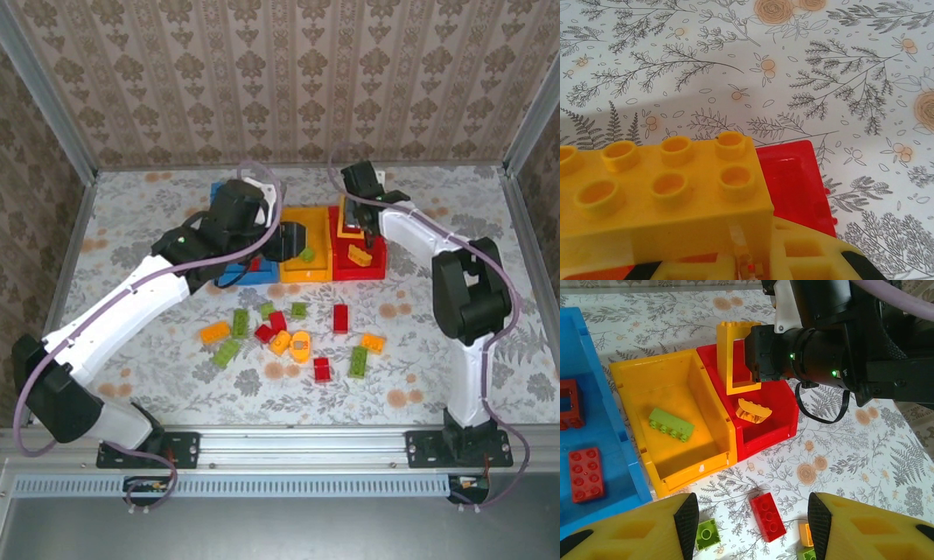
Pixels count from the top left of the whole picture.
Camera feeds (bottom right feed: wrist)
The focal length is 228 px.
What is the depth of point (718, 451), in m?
0.370
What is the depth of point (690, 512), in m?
0.084
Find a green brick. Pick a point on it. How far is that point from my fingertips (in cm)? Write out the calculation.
Where the fingertips would meet: pixel (753, 503), depth ≈ 9.4 cm
Green brick: pixel (671, 425), depth ≈ 33.0 cm
Ahead = object depth - fingertip depth = 33.0 - 9.4 = 23.6 cm
Right of the fingertips ≈ -11.4 cm
Down from the fingertips ≈ -2.8 cm
Straight-line distance = √(ahead² + right² + down²) = √(23.6² + (-11.4)² + (-2.8)²) = 26.4 cm
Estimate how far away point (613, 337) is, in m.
0.387
